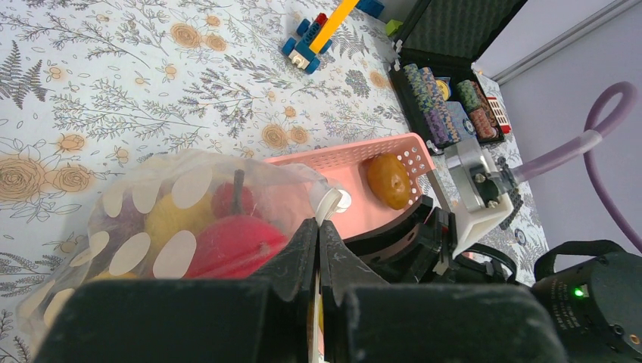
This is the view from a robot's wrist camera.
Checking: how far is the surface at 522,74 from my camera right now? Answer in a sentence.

I'd estimate 94 centimeters.

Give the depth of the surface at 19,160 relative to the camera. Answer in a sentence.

It's 30 centimeters away.

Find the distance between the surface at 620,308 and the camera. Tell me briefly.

16 centimeters from the camera.

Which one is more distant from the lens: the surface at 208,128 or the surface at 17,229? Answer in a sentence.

It would be the surface at 208,128.

